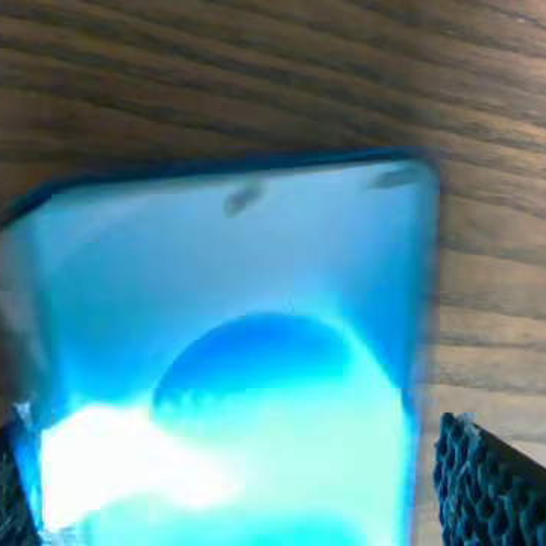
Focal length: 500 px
- How far in the gripper's pointing direction does the phone located at (214, 334) lie beyond the fingertips?
- 0.007 m
- For the phone located at (214, 334), give the up-or-down offset from the gripper's boresight in the wrist image.
(A) down by 0.021 m
(B) up by 0.021 m
- (B) up by 0.021 m
